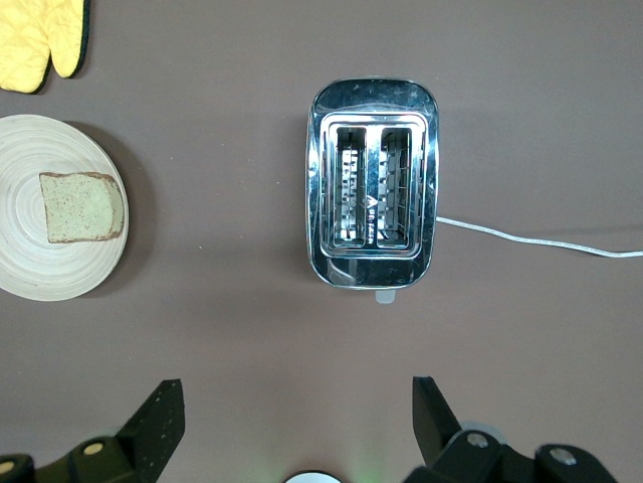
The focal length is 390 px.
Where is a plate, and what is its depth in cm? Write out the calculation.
Position in the image: (38, 269)
Edge pixels: (64, 123), (64, 299)
Apparent size = 299 - 123 = 176 px
Physical size ≈ 29.2 cm
Distance from the camera = focal length * physical size / apparent size = 390 * 29.2 / 176 = 64.7 cm
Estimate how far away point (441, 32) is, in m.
0.595
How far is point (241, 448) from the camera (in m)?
0.722
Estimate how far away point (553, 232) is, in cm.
63.2
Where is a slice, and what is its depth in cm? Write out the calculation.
Position in the image: (83, 201)
Edge pixels: (45, 208), (122, 203)
Apparent size = sqrt((122 - 45)^2 + (208 - 203)^2) = 77 px
Physical size ≈ 13.2 cm
Distance from the camera = focal length * physical size / apparent size = 390 * 13.2 / 77 = 66.9 cm
